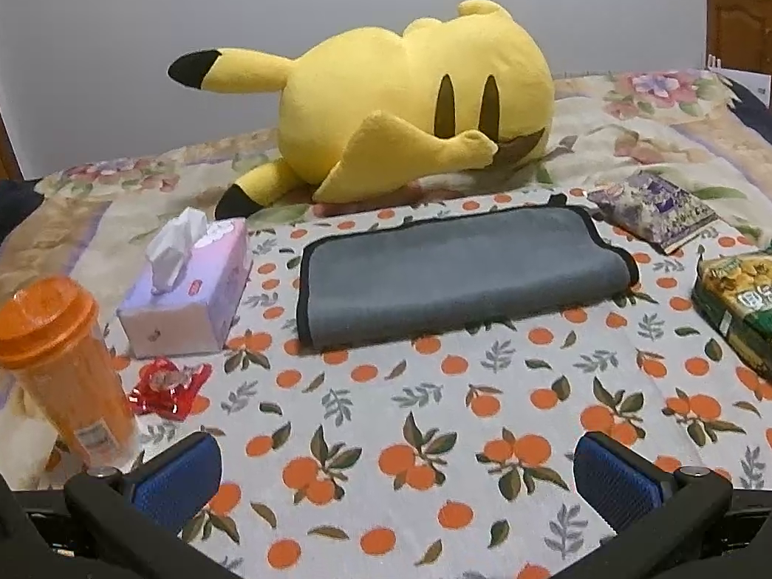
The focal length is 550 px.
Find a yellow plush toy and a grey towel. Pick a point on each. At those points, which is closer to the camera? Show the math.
Yellow plush toy: at (381, 110), depth ≈ 59.7 cm
Grey towel: at (508, 263), depth ≈ 50.5 cm
Compare the depths: 50.5 < 59.7
Closer to the camera: grey towel
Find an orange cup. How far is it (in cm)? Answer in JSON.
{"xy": [45, 336], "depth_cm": 28.9}
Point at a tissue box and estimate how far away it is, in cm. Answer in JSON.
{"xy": [188, 320], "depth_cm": 44.4}
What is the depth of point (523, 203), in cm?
63.9
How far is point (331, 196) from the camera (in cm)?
69.2
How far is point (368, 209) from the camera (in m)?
0.688
